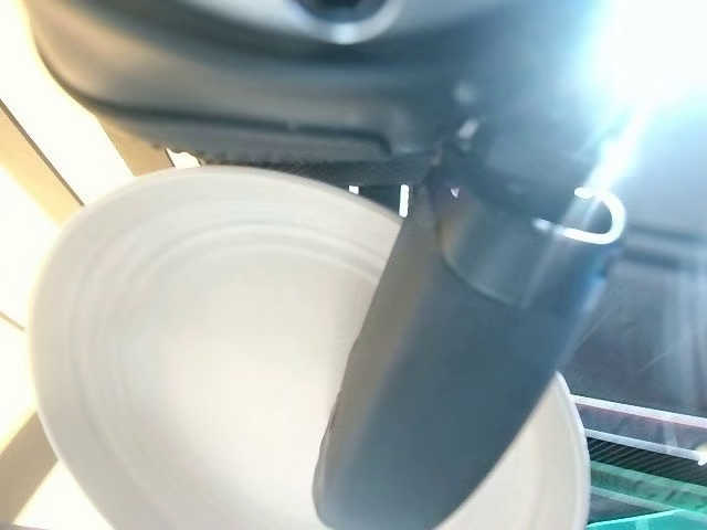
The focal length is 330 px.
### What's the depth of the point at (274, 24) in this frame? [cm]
5.7 cm or so.

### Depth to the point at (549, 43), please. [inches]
Roughly 2.1 in.

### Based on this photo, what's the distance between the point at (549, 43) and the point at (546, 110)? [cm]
Just about 1.0 cm.

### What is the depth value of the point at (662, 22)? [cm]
The point at (662, 22) sits about 13.8 cm away.

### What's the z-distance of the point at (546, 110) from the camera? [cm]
Close to 6.0 cm.

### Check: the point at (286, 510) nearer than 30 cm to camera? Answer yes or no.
yes

